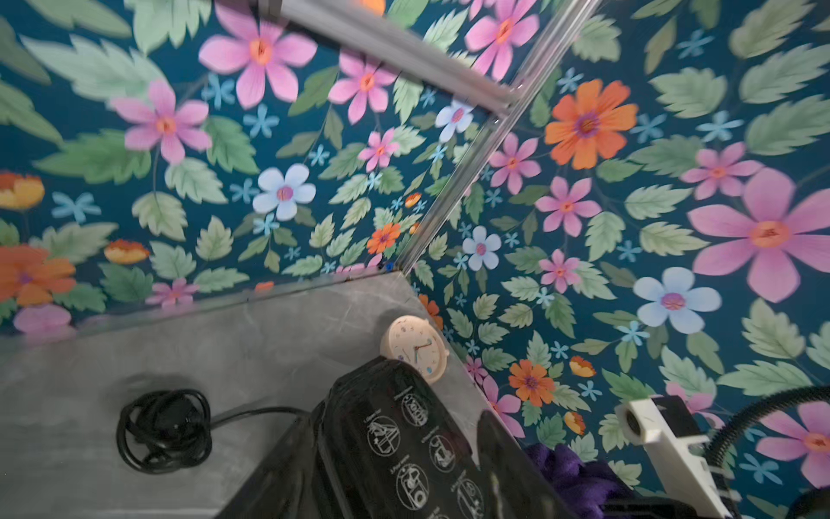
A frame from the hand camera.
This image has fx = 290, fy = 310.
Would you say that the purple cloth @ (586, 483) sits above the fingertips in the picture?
no
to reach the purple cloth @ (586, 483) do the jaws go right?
yes
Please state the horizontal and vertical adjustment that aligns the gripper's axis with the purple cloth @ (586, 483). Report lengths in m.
0.142 m right; 0.154 m down
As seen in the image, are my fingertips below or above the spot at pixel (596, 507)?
above
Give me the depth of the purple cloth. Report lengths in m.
0.221 m
